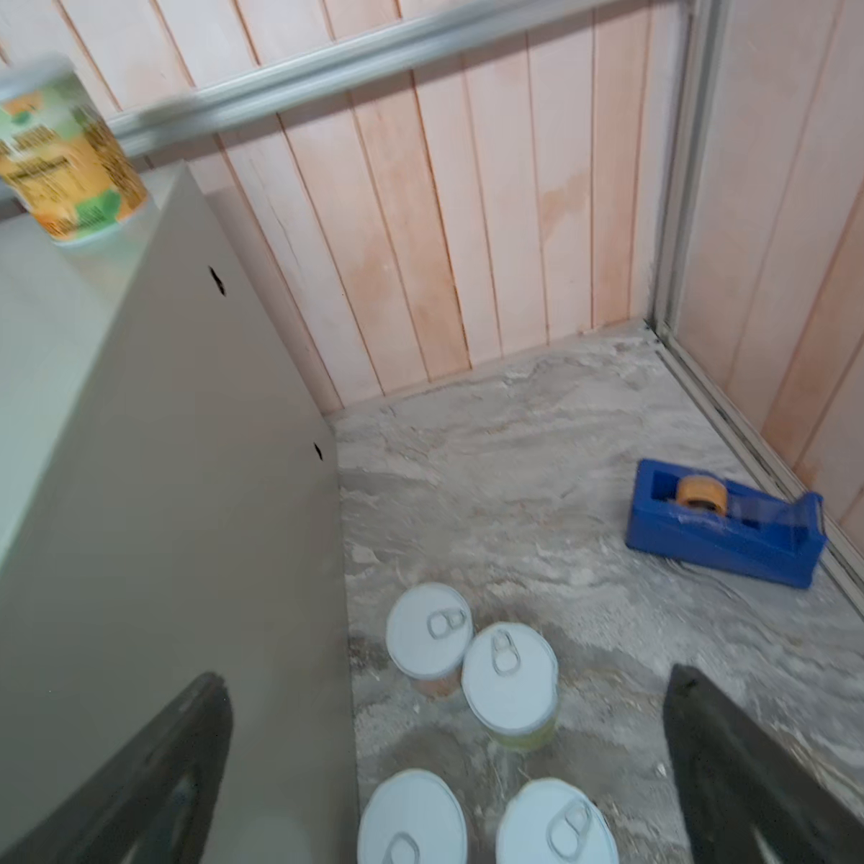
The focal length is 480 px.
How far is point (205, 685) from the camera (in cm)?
8.8
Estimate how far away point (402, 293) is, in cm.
63.6
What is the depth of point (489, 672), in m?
0.378
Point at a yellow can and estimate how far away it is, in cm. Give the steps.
Location: (27, 118)
Opposite edges: (3, 178), (102, 119)
Size in pixels = sqrt((102 - 3)^2 + (178 - 119)^2) = 115 px
Actual size ≈ 6.9 cm
Depth = focal length * actual size / size in pixels = 480 * 6.9 / 115 = 28.8 cm
